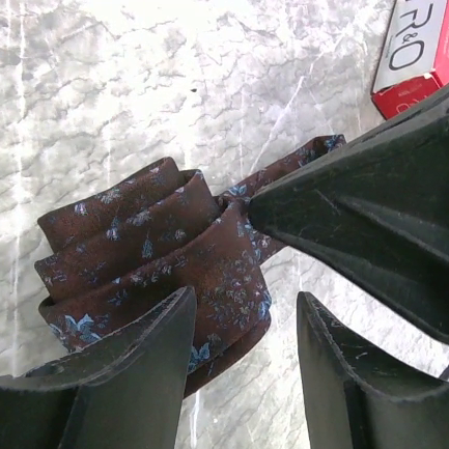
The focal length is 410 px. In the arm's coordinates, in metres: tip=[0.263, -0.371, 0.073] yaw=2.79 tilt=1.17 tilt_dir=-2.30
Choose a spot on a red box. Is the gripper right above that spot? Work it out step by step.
Red box: at (425, 46)
Where the gripper would land: (243, 299)
Error right in the picture ≈ 0.165 m
Error up in the picture ≈ 0.184 m
Picture right, in the arm's axes = (cos(yaw), sin(yaw)) = (cos(2.79), sin(2.79)) = (-0.939, 0.344)
Picture up, in the arm's axes = (-sin(yaw), cos(yaw)) = (-0.344, -0.939)
Move = error right * picture right + error up * picture up = 0.165 * (-0.939, 0.344) + 0.184 * (-0.344, -0.939) = (-0.218, -0.116) m
Target = tip + move = (0.263, -0.371) + (-0.218, -0.116) = (0.045, -0.487) m
Distance to move = sqrt((-0.218)^2 + (-0.116)^2) = 0.247 m
Lined up (within 0.02 m)? 0.247 >= 0.02, so no
